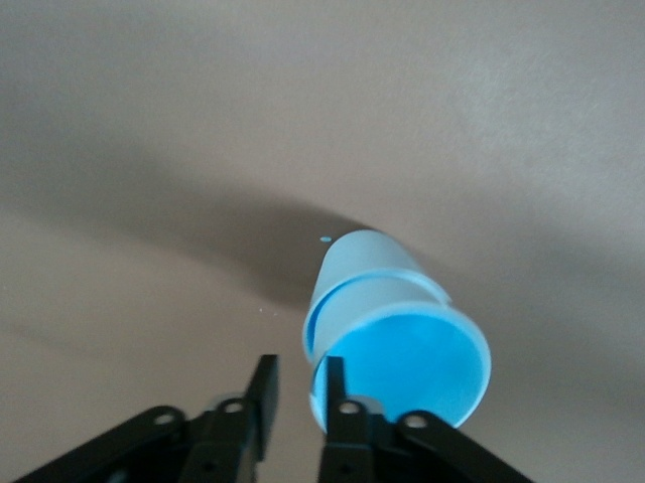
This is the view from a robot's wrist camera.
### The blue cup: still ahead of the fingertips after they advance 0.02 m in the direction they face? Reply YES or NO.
YES.

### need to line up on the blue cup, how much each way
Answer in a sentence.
That's 0.055 m to the right and 0.005 m up.

